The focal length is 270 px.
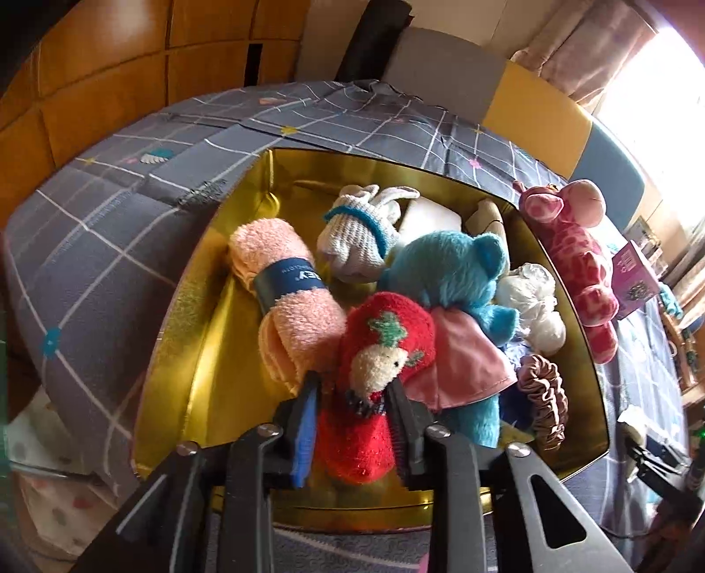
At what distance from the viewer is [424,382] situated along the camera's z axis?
136mm

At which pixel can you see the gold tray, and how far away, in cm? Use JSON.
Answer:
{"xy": [185, 353], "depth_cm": 12.2}

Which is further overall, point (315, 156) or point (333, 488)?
point (315, 156)

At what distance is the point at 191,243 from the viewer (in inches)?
7.85

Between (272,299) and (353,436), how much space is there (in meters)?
0.084

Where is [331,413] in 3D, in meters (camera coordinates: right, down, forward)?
(-0.010, 0.059, 0.116)

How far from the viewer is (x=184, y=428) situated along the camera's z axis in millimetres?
112

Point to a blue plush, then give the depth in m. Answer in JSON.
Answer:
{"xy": [450, 277], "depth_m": 0.146}

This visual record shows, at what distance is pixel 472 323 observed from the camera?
14.3 centimetres

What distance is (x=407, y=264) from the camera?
6.41 inches

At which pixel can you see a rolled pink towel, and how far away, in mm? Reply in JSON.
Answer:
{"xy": [287, 304], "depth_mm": 137}

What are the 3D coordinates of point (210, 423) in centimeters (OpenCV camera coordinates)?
(-7.9, 7.4, 12.1)

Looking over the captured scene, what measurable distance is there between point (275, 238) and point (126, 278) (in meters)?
0.134

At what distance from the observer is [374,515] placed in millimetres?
105

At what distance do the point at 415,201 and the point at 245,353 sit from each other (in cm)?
20.5

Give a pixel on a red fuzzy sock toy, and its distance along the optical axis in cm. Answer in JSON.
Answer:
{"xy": [375, 375], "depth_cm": 11.1}

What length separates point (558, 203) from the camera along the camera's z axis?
0.220 metres

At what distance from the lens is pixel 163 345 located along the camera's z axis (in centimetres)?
9.7

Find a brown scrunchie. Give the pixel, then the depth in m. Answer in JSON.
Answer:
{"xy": [545, 397], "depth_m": 0.125}

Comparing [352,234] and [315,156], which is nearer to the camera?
[352,234]

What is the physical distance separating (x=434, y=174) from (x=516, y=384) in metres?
0.213

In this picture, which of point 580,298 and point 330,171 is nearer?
point 580,298
